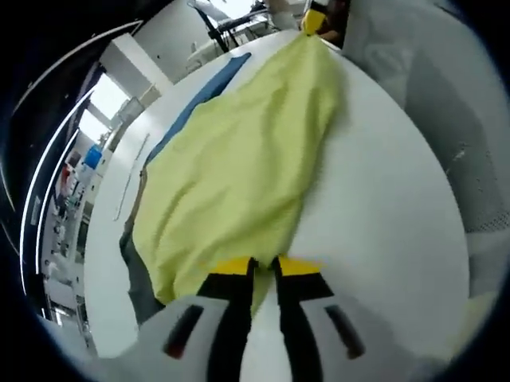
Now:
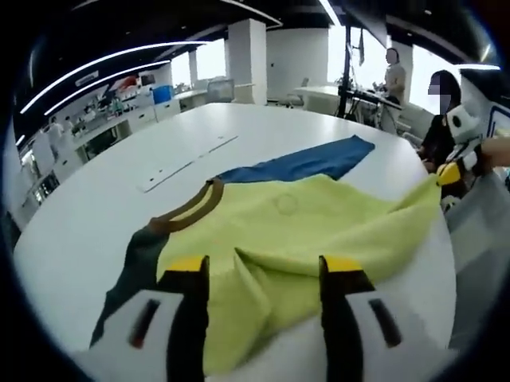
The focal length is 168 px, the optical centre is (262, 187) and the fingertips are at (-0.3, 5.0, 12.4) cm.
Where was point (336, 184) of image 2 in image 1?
[209, 102]
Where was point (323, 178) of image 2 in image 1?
[199, 106]
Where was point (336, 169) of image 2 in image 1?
[210, 93]
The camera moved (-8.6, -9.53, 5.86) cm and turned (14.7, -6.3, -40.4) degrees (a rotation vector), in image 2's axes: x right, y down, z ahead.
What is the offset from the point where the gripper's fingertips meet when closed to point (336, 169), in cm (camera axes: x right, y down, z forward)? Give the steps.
Match in image 1: (210, 93)
Lens distortion: noticeable, but triangulation still works here
Corrected for the turn = (210, 93) rotated by (-14.7, 6.3, 40.4) degrees = (283, 137)
Parallax in x = 283 - 336 = -53 px
Pixels from centre = 283 - 262 = 21 px
Depth = (focal length * move right - pixels from centre * move ahead) / parallax = (168 * (-8.6) - 21 * 5.86) / (-53) = (-1444.8 - 123.06) / (-53) = -1567.86 / (-53) = 29.6 cm
Right of the camera ~ 14.1 cm
Down from the camera ~ -3.5 cm
Offset = (right, down, depth) - fingertips = (14.1, -3.5, 29.6) - (-0.3, 5.0, 12.4) = (14.4, -8.5, 17.2) cm
Between the fingers? no
